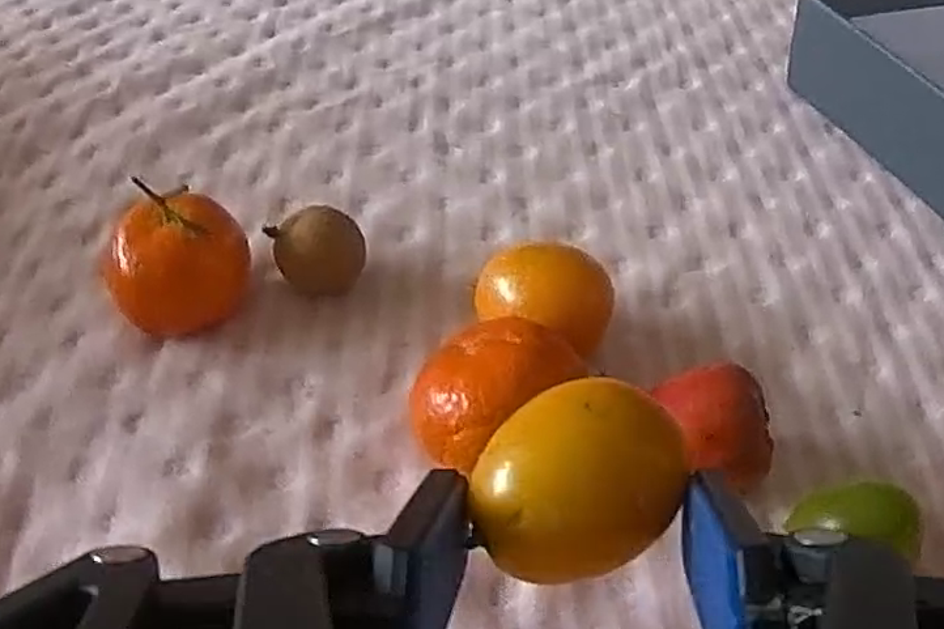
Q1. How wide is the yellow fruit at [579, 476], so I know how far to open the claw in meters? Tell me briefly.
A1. The yellow fruit at [579, 476] is roughly 0.036 m across.

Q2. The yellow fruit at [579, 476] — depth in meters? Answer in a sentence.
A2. The distance from the camera to the yellow fruit at [579, 476] is 0.145 m.

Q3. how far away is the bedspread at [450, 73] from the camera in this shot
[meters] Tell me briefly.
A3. The depth at the bedspread at [450, 73] is 0.361 m.

